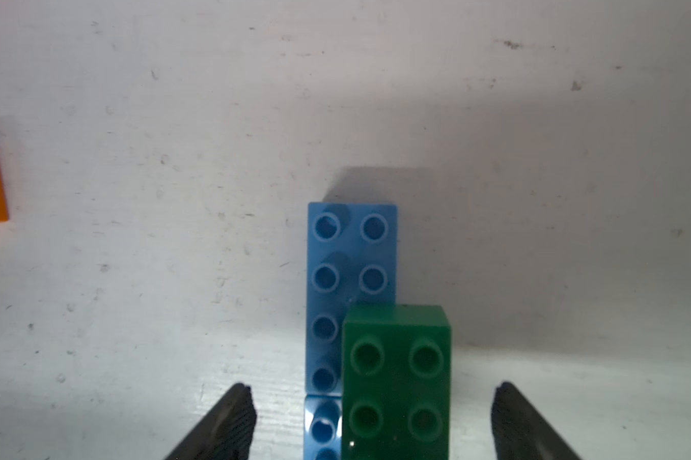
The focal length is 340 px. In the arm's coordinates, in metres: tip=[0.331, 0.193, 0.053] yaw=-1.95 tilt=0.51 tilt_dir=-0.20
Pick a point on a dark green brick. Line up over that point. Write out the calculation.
Dark green brick: pixel (394, 411)
Going straight down, the gripper lands at: (376, 397)
Error right in the picture ≈ 0.005 m
Error up in the picture ≈ -0.004 m
Picture right, in the arm's axes = (cos(yaw), sin(yaw)) = (cos(-1.95), sin(-1.95)) = (-0.370, -0.929)
Picture up, in the arm's axes = (-sin(yaw), cos(yaw)) = (0.929, -0.370)
Move = error right × picture right + error up × picture up = 0.005 × (-0.370, -0.929) + (-0.004) × (0.929, -0.370) = (-0.006, -0.003) m
Goal = tip + move = (0.331, 0.193) + (-0.006, -0.003) = (0.325, 0.190) m
Length of the move = √((-0.006)² + (-0.003)²) = 0.007 m
Lined up to begin with (within 0.02 m)? 0.007 < 0.02, so yes
